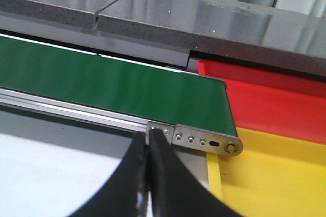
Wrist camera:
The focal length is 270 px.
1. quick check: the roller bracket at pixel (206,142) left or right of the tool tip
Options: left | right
right
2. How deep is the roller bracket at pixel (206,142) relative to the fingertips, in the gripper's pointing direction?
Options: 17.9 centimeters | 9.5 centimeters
17.9 centimeters
